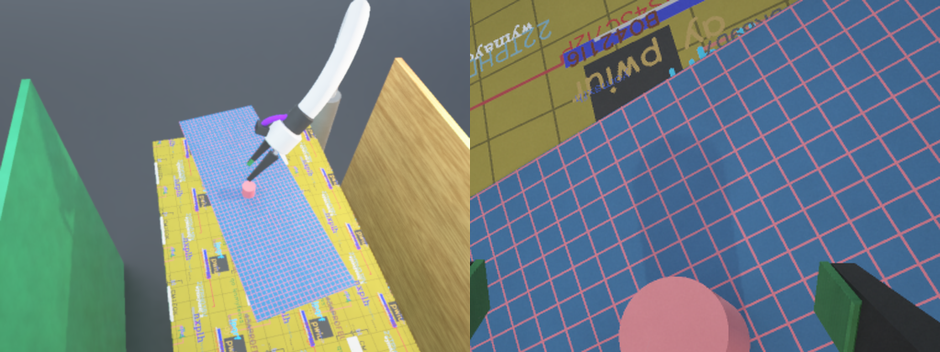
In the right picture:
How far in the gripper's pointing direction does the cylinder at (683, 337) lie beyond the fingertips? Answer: I'd say 33 millimetres.
